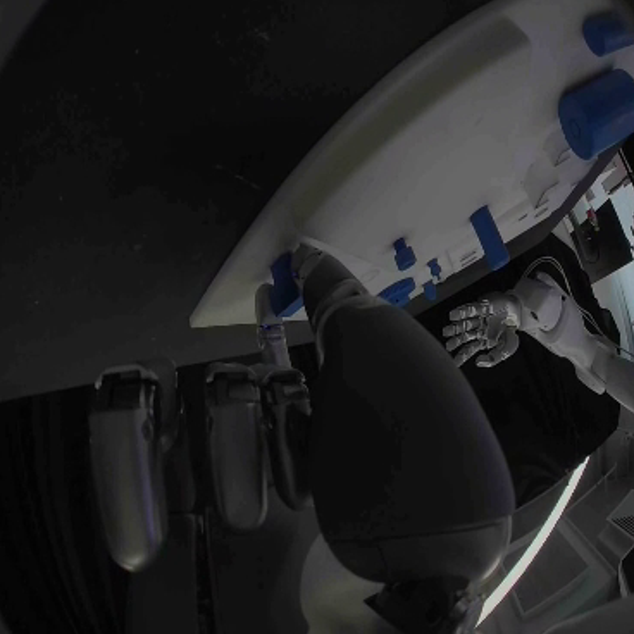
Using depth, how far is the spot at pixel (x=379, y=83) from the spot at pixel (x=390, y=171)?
2.8 cm
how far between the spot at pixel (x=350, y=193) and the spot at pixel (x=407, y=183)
2.8 cm
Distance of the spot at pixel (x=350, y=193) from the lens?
8.8 cm
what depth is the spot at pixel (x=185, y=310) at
15.4 cm
